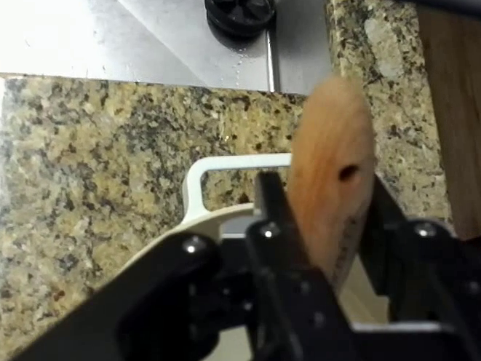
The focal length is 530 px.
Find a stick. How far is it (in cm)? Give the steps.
Location: (333, 151)
Edge pixels: (288, 172), (370, 183)
Size in the image = √((370 − 288)² + (183 − 172)²) = 83 px
Physical size ≈ 2.2 cm
Depth = focal length × physical size ÷ size in the image = 530 × 2.2 ÷ 83 = 14.0 cm
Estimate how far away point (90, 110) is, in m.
0.41
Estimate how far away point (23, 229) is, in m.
0.37
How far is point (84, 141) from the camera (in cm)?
39.8
